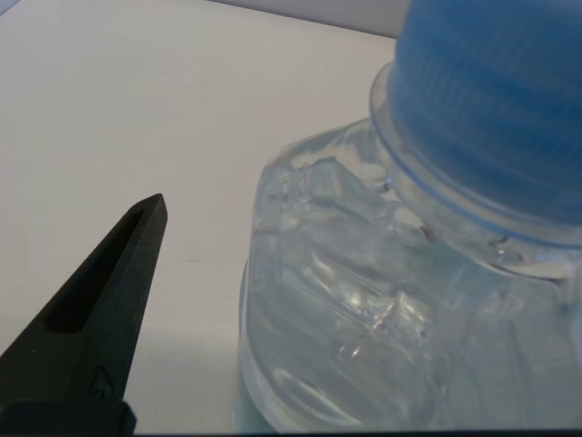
Q: What depth would a depth sensor at the camera report for the surface at column 27, row 221? No need to be exact.
A: The surface at column 27, row 221 sits about 21 cm away.
Q: quick q: the surface at column 150, row 83 under 20 cm from the cam? True or false?
A: false
Q: What is the Euclidean distance between the surface at column 150, row 83 and the surface at column 165, row 304? No need to be exact.
A: 18 cm
Q: Relative to the camera, is the surface at column 98, row 125 nearer than the surface at column 343, row 104? True or false?
A: true
Q: How far is it from the surface at column 343, row 104 over to the surface at column 27, row 221? No need to be exact.
A: Around 23 cm, point to point.
Q: Estimate how far from the lens the surface at column 222, row 220 is. No need to be exact.
A: The surface at column 222, row 220 sits about 23 cm away.
